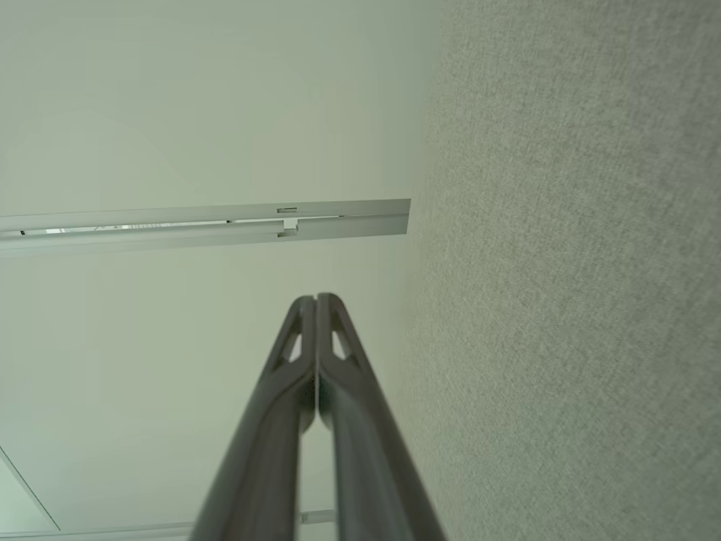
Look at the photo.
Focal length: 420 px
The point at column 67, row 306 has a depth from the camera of 737 mm.
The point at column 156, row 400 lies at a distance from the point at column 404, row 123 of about 791 mm.
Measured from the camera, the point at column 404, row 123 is 690 mm away.
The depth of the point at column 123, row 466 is 1008 mm.
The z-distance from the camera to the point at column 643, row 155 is 154 mm.
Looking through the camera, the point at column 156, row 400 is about 907 mm away.
